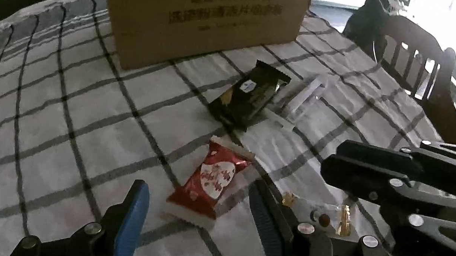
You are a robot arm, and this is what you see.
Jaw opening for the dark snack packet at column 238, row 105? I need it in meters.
0.033 m

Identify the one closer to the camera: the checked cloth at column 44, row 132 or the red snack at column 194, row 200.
The red snack

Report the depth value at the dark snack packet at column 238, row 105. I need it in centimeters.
19.0 cm

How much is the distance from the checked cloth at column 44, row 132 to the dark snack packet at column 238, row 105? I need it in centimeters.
17.5 cm

